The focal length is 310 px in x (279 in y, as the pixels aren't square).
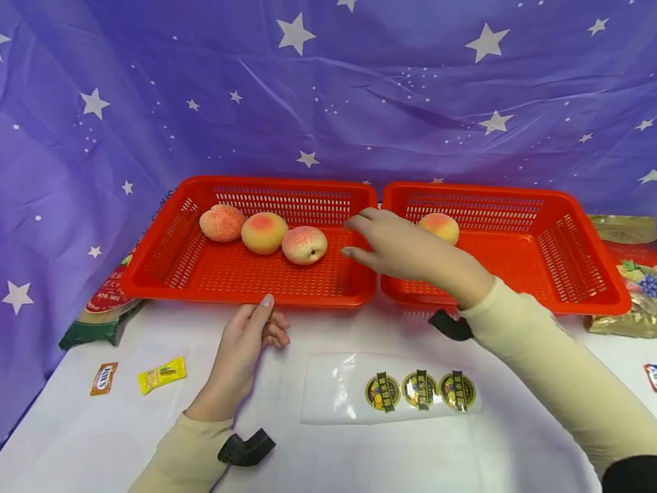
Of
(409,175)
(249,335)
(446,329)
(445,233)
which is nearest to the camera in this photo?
(446,329)

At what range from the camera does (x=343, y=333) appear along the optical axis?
49.9 centimetres

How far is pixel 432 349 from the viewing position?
460mm

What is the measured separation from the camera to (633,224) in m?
0.56

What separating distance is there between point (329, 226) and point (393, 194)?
0.497 feet

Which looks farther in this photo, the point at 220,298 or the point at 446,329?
the point at 220,298

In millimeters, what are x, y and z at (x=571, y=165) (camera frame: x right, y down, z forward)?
(432, -160, 513)

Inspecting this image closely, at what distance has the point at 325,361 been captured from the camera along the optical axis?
46.5cm

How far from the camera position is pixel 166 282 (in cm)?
51.4

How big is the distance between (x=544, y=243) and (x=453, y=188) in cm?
21.3

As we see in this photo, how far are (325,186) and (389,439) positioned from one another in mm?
440

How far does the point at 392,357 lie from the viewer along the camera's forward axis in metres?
0.46

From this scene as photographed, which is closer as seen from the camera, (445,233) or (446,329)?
(446,329)

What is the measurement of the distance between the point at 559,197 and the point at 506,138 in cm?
15.9

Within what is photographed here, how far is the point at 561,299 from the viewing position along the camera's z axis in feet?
1.59

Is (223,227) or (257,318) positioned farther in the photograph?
(223,227)

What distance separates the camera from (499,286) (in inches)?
10.92

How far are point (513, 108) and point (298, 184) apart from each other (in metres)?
0.37

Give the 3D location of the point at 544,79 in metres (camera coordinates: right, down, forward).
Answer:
(0.295, -0.253, 0.397)

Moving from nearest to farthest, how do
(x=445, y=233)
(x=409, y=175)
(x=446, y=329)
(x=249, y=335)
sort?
(x=446, y=329)
(x=249, y=335)
(x=445, y=233)
(x=409, y=175)

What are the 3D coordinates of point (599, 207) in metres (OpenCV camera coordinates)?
(0.558, -0.090, 0.587)

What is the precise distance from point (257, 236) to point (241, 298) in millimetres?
118

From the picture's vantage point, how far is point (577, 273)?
1.542ft
